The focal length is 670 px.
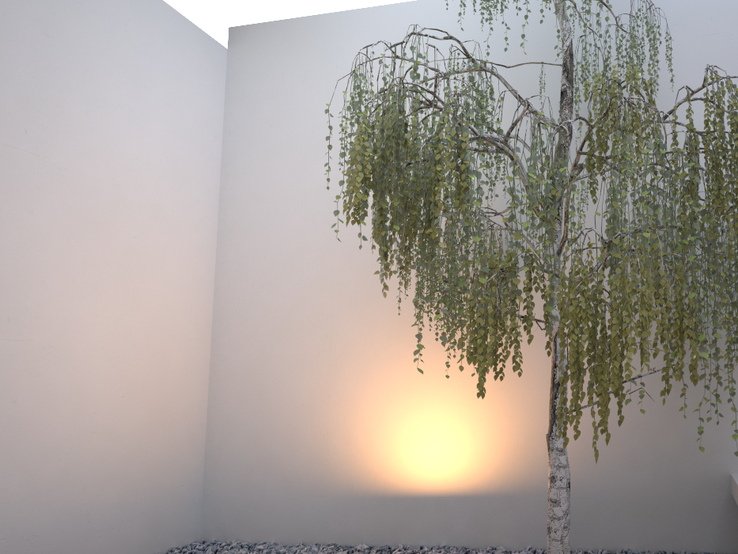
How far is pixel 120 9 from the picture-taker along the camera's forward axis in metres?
4.22

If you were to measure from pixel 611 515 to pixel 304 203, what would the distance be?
2.73 metres

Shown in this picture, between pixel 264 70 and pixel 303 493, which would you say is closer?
pixel 303 493

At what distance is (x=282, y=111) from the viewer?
4.74 metres

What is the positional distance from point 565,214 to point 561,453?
114 centimetres

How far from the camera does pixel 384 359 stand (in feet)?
13.5

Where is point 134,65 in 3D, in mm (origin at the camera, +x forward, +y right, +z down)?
(4274, -1280, -1171)

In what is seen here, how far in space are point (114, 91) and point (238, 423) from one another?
2.02 m

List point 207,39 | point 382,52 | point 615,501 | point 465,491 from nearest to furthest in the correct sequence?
point 615,501
point 465,491
point 382,52
point 207,39

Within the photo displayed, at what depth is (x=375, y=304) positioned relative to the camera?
4.22 metres

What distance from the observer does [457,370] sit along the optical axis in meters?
3.91

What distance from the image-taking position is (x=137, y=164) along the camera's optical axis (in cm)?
424

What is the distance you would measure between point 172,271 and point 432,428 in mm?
1828

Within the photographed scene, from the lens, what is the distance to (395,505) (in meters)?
3.93

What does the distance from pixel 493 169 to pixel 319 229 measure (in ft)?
3.85

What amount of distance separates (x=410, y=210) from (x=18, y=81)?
2068 millimetres

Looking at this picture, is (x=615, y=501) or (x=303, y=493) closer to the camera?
(x=615, y=501)

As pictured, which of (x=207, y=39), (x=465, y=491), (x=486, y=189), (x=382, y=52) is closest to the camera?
(x=465, y=491)

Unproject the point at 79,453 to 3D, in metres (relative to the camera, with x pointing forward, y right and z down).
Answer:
(3.76, -1.38, 0.89)

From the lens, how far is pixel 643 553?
3215mm

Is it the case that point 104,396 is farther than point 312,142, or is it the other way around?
point 312,142

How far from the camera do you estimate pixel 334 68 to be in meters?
4.63

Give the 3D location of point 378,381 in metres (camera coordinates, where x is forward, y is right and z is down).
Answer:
(4.11, 0.07, 0.63)
